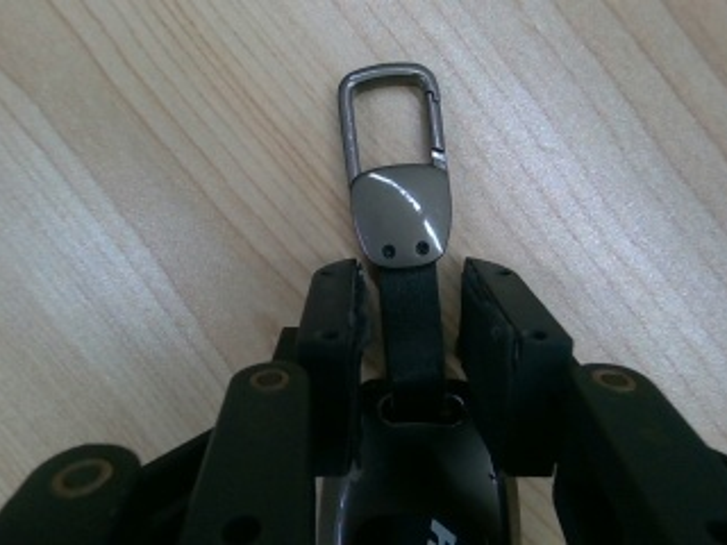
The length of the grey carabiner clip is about 4.2 cm.
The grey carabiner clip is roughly 2.0 cm across.
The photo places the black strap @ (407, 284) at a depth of 9.8 cm.
